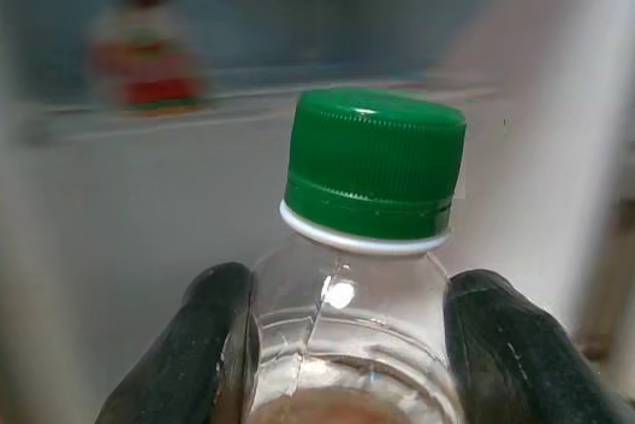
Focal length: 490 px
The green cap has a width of 2.7cm.
